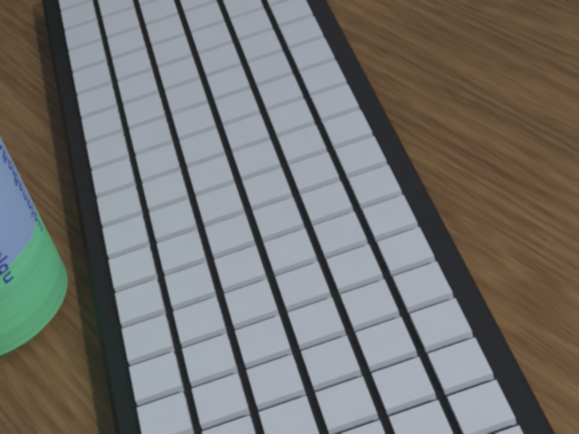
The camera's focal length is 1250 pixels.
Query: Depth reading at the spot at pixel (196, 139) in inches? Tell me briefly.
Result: 20.1 in from the camera.
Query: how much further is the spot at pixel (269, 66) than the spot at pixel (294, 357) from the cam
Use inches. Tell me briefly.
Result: The spot at pixel (269, 66) sits 4.8 in further back.
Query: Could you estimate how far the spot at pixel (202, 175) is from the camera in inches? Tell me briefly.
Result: The camera is 19.4 in from the spot at pixel (202, 175).
